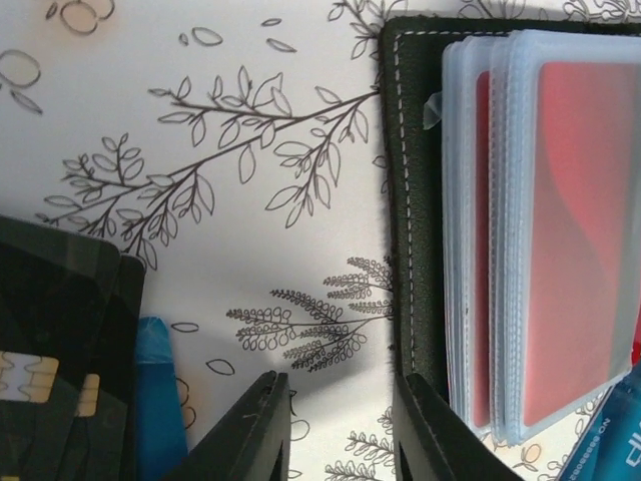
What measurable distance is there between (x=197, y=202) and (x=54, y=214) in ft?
0.079

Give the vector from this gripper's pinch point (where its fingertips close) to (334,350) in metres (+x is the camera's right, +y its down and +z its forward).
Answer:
(-0.002, -0.008, 0.008)

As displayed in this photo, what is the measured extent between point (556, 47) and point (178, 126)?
0.077 meters

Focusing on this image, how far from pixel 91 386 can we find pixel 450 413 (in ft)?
0.216

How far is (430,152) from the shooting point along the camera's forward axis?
9.6cm

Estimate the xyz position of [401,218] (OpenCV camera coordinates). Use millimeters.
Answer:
(18, -5, 97)

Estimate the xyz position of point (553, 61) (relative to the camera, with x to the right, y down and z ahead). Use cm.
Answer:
(4.8, -3.7, 8.6)

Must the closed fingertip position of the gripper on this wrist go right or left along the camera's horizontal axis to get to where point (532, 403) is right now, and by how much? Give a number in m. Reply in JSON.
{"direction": "right", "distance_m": 0.047}

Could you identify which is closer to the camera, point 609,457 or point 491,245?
point 491,245

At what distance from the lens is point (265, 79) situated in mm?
85

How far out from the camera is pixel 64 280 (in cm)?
7.6

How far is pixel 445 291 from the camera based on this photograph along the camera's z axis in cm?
10.2

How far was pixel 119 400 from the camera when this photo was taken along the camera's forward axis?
84 millimetres

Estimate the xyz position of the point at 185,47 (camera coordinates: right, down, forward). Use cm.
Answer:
(-2.4, -3.5, 7.8)

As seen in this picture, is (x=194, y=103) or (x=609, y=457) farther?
(x=609, y=457)

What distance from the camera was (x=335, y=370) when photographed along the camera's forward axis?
0.341 ft

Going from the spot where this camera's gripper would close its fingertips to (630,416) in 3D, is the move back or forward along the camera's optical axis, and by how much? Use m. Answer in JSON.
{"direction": "forward", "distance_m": 0.056}

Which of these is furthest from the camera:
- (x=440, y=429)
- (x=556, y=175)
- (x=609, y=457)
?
(x=609, y=457)

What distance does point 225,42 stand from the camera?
81 mm

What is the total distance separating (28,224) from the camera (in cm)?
7.3

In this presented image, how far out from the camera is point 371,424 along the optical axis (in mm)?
111

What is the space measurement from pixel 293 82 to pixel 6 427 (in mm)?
82

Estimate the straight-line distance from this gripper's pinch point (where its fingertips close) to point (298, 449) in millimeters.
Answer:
22

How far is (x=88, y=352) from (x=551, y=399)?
106 mm

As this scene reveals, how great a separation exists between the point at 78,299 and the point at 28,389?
1.8 cm

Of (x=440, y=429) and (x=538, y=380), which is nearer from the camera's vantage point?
(x=440, y=429)

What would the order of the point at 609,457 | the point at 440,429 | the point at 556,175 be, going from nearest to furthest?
the point at 440,429 < the point at 556,175 < the point at 609,457
